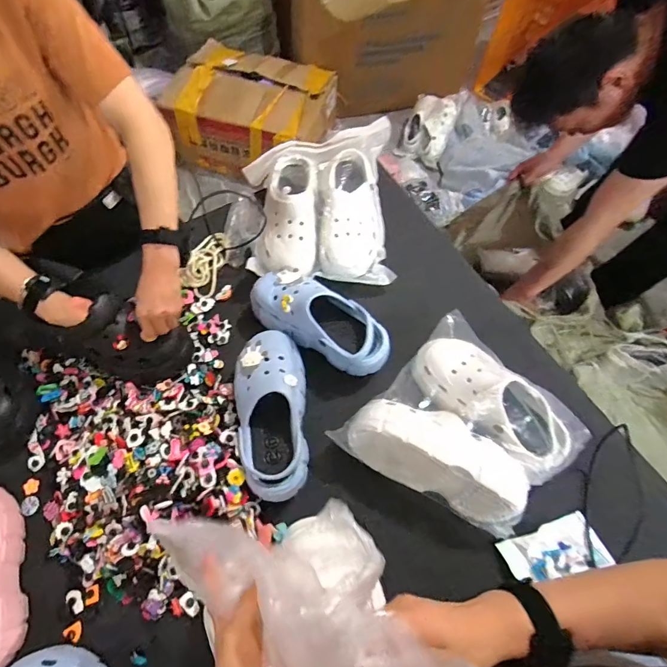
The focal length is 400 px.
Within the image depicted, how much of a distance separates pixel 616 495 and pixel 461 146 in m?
1.647

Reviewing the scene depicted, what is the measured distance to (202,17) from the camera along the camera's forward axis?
1.834m

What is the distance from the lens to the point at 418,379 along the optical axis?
2.247ft

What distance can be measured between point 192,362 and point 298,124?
53.49 inches

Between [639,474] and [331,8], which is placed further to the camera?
[331,8]

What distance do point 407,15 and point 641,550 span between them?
2.136 metres

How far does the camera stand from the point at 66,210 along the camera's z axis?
0.631 meters

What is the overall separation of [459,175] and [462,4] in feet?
2.243

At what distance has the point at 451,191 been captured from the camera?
1749 millimetres

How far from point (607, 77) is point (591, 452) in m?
0.765

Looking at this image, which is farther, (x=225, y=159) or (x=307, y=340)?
(x=225, y=159)

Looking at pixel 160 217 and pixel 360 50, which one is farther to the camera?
pixel 360 50

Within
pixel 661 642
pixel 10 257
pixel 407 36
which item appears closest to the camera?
pixel 661 642

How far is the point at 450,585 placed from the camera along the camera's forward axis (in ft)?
1.922

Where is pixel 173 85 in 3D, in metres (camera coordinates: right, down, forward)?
(-0.718, -1.096, 1.739)

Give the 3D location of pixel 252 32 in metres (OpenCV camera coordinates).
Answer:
(-0.418, -1.517, 2.010)

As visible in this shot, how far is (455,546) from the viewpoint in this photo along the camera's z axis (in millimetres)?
603

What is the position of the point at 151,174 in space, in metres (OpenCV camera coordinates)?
(-0.269, -0.232, 0.569)

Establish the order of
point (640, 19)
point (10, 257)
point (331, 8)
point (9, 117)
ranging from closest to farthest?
point (9, 117), point (10, 257), point (640, 19), point (331, 8)

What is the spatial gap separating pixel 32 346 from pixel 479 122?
1.984 m

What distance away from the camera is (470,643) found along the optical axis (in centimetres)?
32.4

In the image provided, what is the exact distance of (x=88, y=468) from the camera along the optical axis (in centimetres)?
57.4

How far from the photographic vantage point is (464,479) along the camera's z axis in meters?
0.554
